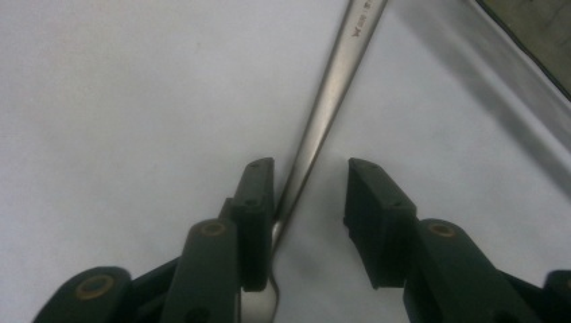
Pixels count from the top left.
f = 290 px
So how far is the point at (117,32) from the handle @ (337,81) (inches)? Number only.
3.5
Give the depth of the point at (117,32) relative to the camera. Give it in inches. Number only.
4.5
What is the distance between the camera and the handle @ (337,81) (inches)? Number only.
4.4
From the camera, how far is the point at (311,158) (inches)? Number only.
4.5
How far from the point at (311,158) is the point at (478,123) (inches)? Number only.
2.5
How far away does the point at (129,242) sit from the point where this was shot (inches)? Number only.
4.7
